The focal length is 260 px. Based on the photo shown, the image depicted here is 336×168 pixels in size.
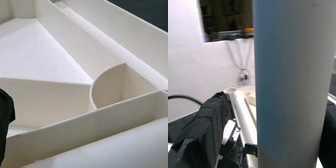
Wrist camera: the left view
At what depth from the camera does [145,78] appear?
0.514ft

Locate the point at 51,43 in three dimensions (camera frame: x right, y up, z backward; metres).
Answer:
(-0.032, 0.040, -0.256)

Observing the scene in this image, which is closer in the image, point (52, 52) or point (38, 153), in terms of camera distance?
point (38, 153)

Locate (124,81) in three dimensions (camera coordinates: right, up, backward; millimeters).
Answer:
(27, 2, -172)

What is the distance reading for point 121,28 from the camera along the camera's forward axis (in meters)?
0.248

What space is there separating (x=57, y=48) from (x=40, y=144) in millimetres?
147

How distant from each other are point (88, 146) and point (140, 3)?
33.0cm

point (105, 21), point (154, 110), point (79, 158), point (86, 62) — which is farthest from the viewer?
point (105, 21)

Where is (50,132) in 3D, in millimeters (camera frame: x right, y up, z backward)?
(-14, -21, -114)

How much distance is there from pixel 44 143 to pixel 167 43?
5.22 inches

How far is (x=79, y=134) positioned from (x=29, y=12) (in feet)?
0.720

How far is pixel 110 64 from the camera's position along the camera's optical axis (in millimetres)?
184

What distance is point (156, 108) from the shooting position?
0.136 metres

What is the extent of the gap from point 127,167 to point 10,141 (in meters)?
0.049

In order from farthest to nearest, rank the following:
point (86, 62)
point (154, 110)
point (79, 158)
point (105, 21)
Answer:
point (105, 21), point (86, 62), point (154, 110), point (79, 158)

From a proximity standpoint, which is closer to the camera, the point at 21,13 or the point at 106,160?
the point at 106,160

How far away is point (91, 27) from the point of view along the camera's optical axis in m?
0.288

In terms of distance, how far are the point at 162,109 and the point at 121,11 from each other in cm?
13.7

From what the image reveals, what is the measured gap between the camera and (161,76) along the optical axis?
8.22 inches

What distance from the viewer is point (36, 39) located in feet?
0.858

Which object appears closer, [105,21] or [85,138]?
[85,138]

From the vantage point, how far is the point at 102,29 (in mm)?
278

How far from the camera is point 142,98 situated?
5.19 inches
